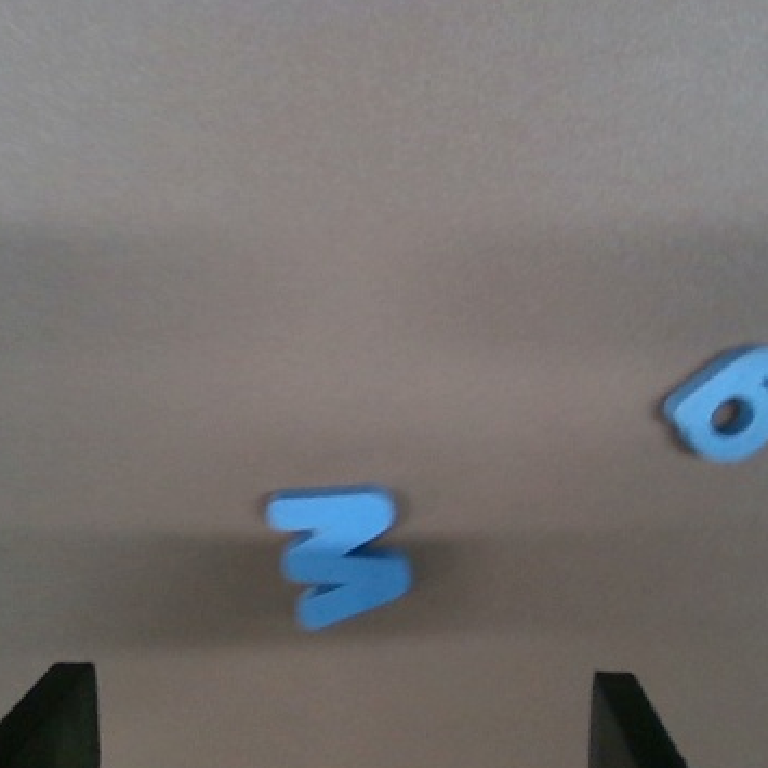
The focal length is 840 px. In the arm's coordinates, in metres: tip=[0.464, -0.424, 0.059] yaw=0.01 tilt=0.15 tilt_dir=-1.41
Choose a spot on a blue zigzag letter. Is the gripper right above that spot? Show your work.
Blue zigzag letter: pixel (340, 559)
Going straight down, the gripper lands at: (354, 576)
Error right in the picture: about -0.003 m
Error up in the picture: about 0.005 m
Picture right, in the arm's axes = (cos(yaw), sin(yaw)) = (cos(0.01), sin(0.01)) = (1.000, 0.010)
Picture up, in the arm's axes = (-sin(yaw), cos(yaw)) = (-0.010, 1.000)
Move = error right * picture right + error up * picture up = -0.003 * (1.000, 0.010) + 0.005 * (-0.010, 1.000) = (-0.003, 0.005) m
Target = tip + move = (0.464, -0.424) + (-0.003, 0.005) = (0.461, -0.419) m
Distance to move = sqrt((-0.003)^2 + 0.005^2) = 0.006 m
Lined up (within 0.02 m)? 0.006 < 0.02, so yes
